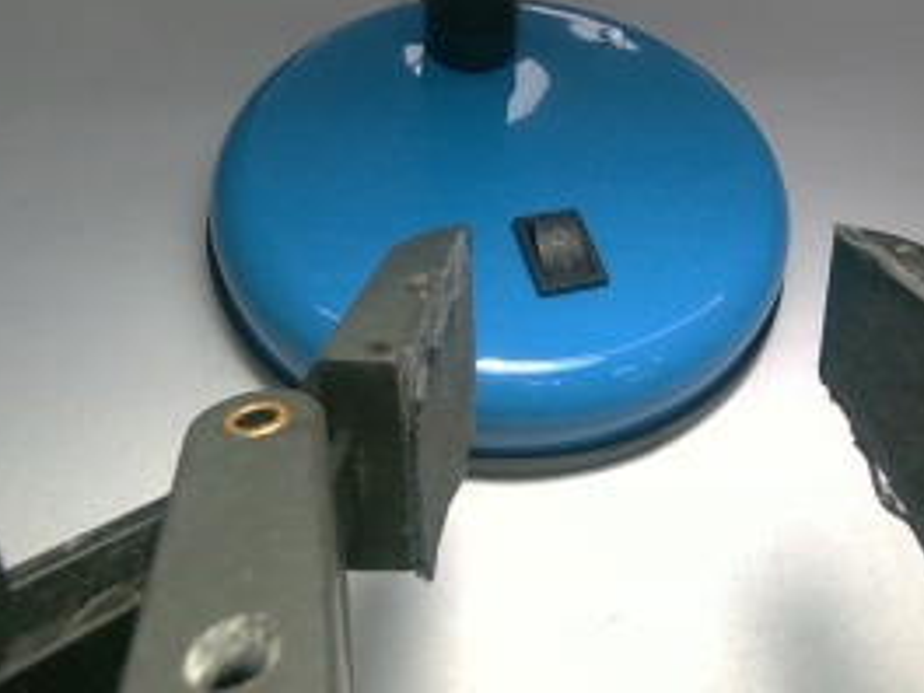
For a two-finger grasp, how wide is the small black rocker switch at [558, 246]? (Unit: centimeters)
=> roughly 1.4 cm
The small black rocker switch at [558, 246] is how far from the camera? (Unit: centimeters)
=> It's about 16.3 cm away.
